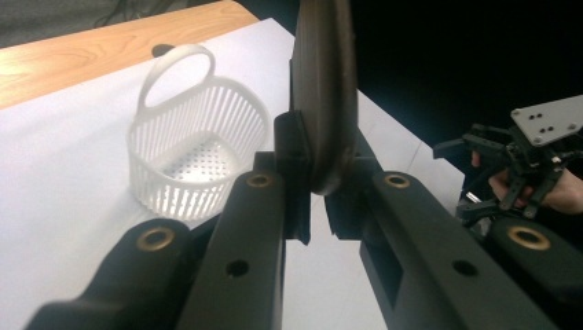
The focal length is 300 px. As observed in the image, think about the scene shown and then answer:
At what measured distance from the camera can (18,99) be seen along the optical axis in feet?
1.06

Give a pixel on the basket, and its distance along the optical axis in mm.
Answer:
(195, 147), 355 mm

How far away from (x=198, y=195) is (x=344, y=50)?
21.1 cm

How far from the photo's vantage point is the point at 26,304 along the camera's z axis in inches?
8.69

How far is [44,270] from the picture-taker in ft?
0.77

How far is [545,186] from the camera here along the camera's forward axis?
0.33 m

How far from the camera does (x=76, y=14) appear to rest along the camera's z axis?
1162 mm

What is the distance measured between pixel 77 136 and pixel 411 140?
0.52m

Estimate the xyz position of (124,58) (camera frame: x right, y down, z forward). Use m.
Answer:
(-0.232, -0.149, 0.412)

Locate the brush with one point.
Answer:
(323, 103)

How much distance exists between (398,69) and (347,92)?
0.68m

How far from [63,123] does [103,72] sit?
11.1 centimetres

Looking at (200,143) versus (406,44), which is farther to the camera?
(406,44)

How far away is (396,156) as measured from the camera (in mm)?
521

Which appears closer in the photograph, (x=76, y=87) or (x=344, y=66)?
(x=344, y=66)

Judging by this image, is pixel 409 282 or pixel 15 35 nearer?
pixel 409 282

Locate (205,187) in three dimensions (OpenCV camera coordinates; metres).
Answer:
(-0.069, 0.018, 0.240)

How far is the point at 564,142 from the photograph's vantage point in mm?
310

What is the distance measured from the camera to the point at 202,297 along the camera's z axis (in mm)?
49
